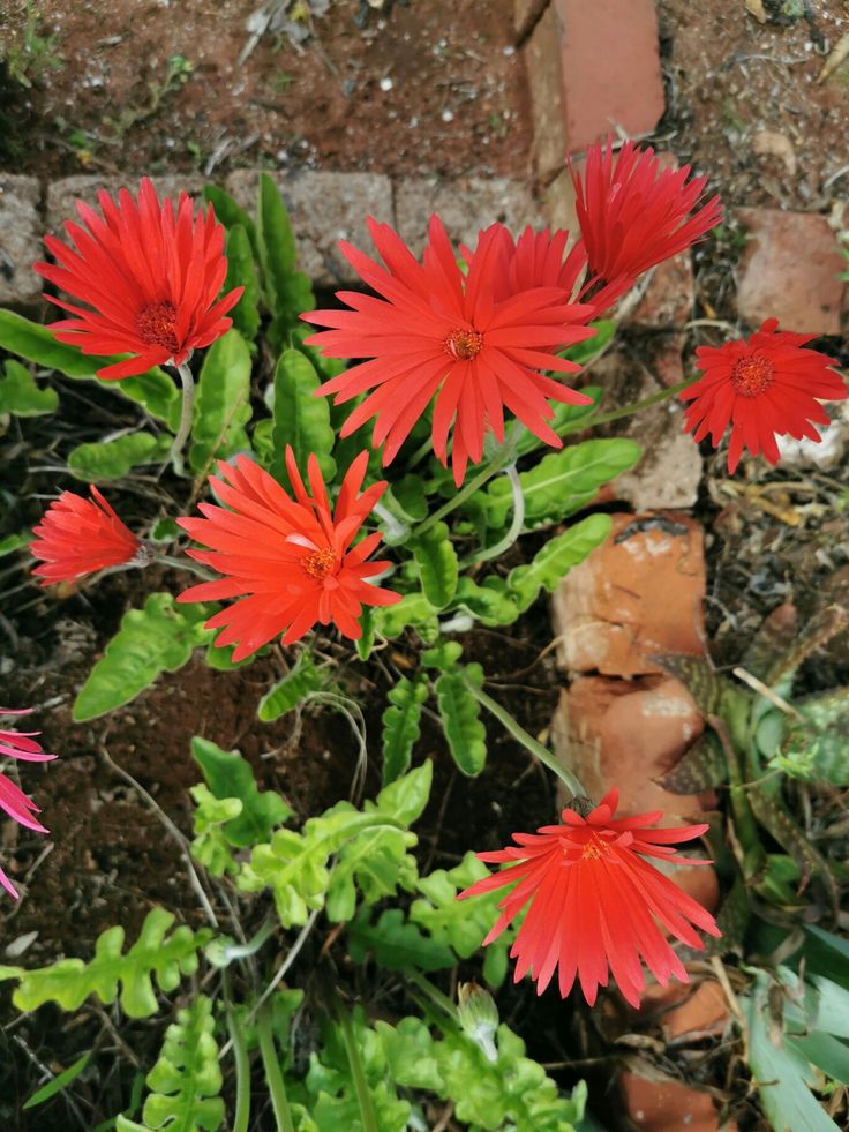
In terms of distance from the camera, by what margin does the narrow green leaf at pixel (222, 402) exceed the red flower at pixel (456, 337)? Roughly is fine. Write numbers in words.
One hundred fifty-eight millimetres.
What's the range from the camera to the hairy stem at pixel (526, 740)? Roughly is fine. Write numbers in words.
Five hundred eighty-seven millimetres.
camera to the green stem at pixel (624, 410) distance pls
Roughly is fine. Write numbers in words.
Six hundred forty millimetres.
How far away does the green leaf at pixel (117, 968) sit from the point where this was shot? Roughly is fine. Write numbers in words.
Six hundred forty-nine millimetres.
